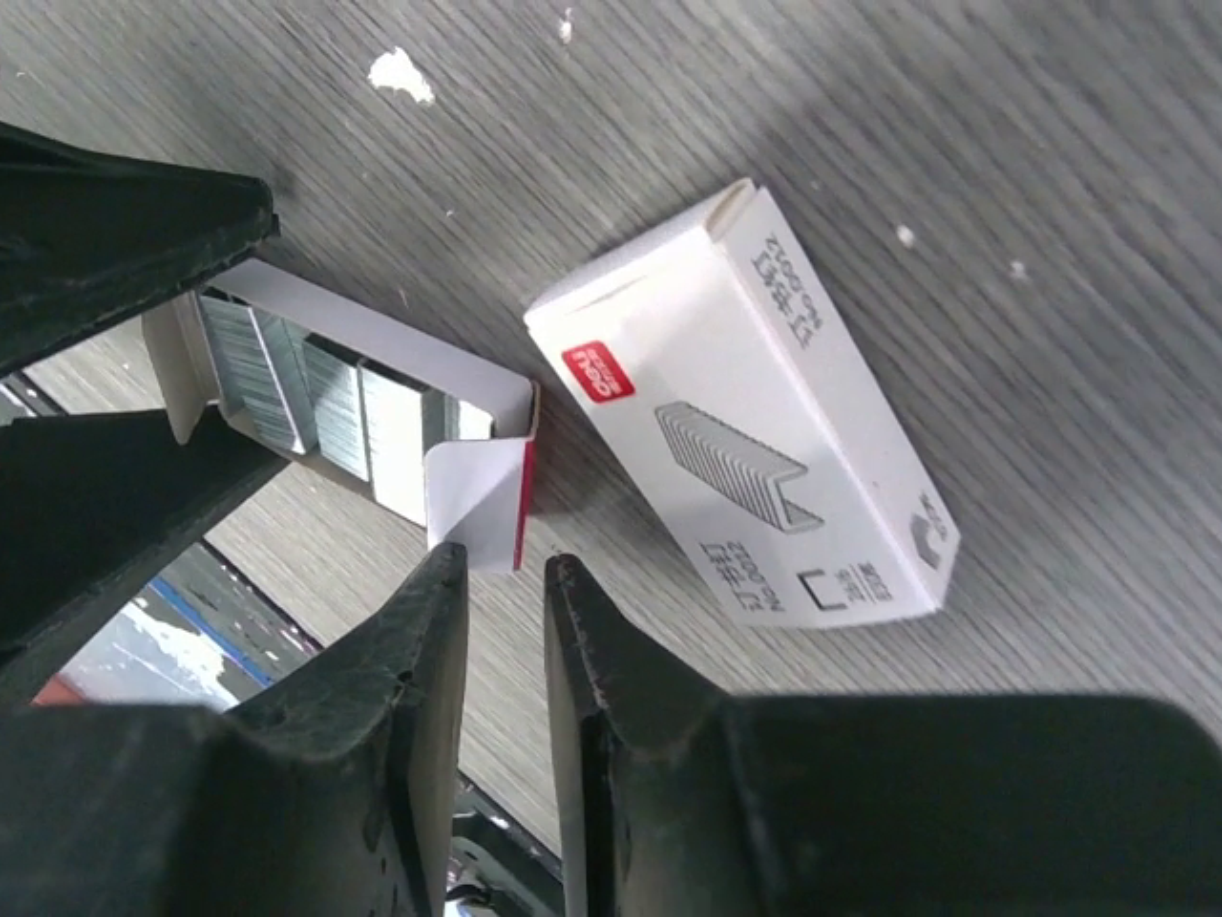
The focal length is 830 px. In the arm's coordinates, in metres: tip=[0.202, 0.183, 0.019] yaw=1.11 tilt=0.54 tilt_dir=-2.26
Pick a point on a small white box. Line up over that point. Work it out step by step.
Small white box: at (688, 333)
Spot straight below the gripper: (542, 516)
Gap right in the image ≈ 0.028 m
Gap up in the image ≈ 0.064 m
Image right, in the arm's axes = (cos(yaw), sin(yaw)) = (cos(1.11), sin(1.11)) = (0.445, 0.896)
Image up, in the arm's axes = (-sin(yaw), cos(yaw)) = (-0.896, 0.445)
Move = gap right × image right + gap up × image up = 0.028 × (0.445, 0.896) + 0.064 × (-0.896, 0.445) = (-0.045, 0.054) m
New position = tip + move = (0.202, 0.183) + (-0.045, 0.054) = (0.157, 0.237) m
Length of the move = √((-0.045)² + 0.054²) = 0.070 m
Already lined up (within 0.02 m)? 0.070 ≥ 0.02, so no
